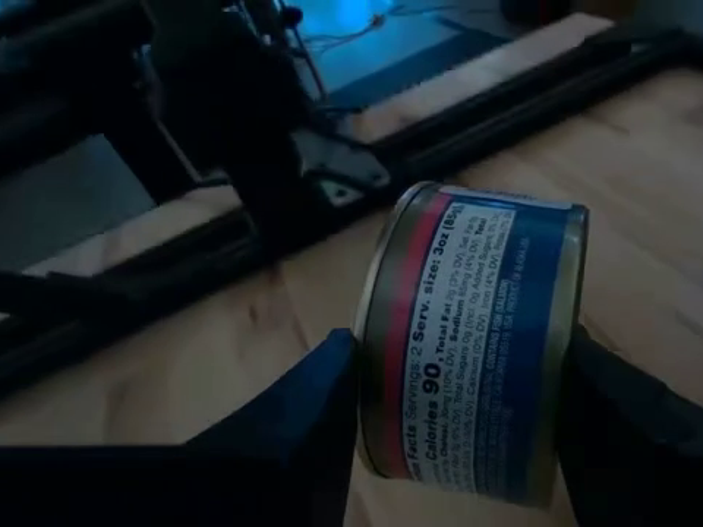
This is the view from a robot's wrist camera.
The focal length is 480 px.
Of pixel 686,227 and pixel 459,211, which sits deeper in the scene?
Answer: pixel 686,227
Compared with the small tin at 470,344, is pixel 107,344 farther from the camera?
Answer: yes
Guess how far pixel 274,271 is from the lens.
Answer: 37.5cm
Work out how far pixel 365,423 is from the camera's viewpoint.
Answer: 10.1cm
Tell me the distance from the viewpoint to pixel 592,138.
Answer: 35.8cm
